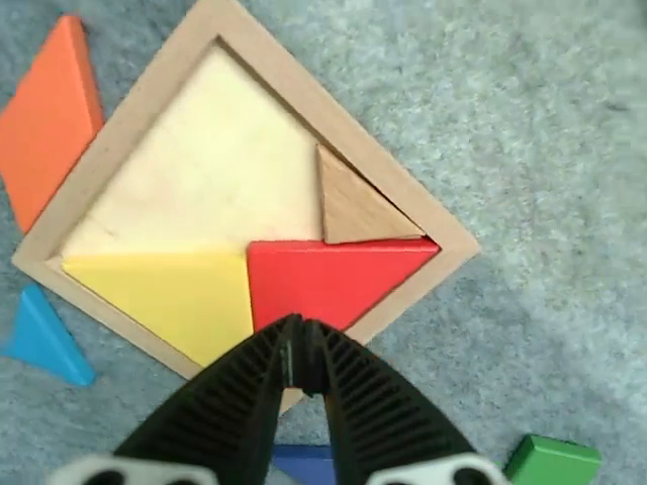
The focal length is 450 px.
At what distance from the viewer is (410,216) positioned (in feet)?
0.501

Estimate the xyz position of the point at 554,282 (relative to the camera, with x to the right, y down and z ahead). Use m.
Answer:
(0.083, 0.015, 0.174)

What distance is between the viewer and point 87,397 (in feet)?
0.658

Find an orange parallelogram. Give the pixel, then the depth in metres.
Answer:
(45,121), 0.141 metres

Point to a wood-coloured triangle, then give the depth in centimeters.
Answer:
(358,207), 15.5 centimeters

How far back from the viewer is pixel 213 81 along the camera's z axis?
14.1 cm

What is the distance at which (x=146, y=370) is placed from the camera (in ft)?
0.635

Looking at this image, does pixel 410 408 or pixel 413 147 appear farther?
pixel 413 147

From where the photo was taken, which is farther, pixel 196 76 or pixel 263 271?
pixel 263 271

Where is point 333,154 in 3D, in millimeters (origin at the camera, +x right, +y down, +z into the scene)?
(-1, -29, 150)

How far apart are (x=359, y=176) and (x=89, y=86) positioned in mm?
88

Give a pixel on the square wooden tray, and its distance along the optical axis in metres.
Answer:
(115,141), 0.143 metres

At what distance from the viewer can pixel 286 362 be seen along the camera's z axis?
11.1 cm

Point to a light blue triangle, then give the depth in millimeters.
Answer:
[40,337], 177 millimeters

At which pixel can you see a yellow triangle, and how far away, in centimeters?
(167,298), 16.8 centimeters

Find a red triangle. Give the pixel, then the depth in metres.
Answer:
(329, 277), 0.163 metres

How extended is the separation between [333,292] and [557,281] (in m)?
0.085

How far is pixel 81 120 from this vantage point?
0.141 meters

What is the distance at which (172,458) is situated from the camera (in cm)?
7.6

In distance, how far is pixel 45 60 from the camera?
0.436 ft

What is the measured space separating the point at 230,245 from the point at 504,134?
0.102m

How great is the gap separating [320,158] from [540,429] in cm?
15.9

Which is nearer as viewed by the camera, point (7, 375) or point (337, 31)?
point (337, 31)
